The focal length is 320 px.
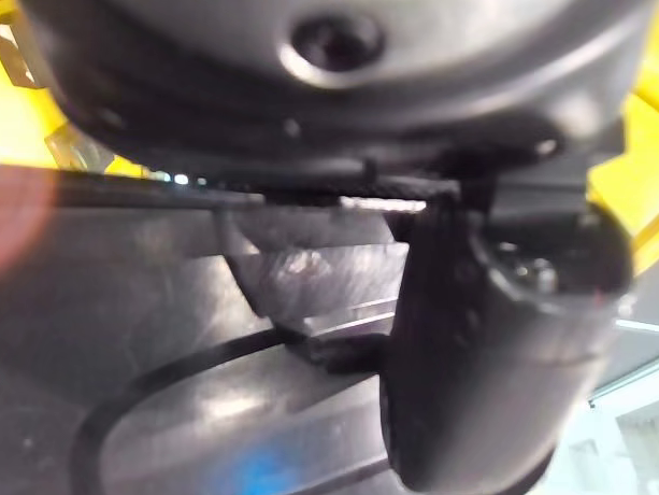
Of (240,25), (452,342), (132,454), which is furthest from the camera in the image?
(132,454)

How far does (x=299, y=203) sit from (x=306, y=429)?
7.0 centimetres

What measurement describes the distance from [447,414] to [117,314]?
7.7 centimetres

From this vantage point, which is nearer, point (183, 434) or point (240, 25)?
point (240, 25)

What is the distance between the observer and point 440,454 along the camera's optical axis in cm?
7.2

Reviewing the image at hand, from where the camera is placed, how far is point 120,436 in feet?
0.27

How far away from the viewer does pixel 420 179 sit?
0.06 m

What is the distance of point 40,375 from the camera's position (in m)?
0.07

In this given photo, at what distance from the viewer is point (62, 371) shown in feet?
0.24

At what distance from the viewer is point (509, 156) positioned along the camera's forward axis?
2.20 inches

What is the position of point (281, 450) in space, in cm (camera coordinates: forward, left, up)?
(9.5, 1.5, -6.2)

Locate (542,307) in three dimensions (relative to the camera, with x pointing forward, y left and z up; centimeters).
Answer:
(4.7, -3.2, -0.9)

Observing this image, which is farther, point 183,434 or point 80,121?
point 183,434

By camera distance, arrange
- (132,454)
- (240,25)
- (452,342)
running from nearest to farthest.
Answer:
(240,25)
(452,342)
(132,454)

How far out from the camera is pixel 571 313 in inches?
1.82

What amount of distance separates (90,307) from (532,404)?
3.63 inches

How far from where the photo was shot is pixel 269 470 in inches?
3.73

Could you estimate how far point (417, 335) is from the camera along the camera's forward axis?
7.1 cm

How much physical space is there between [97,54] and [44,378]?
0.07 meters

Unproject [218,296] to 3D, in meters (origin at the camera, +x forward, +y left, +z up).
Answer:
(0.079, 0.027, -0.012)

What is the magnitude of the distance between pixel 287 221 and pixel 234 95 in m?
0.03

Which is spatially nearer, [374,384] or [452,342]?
[452,342]
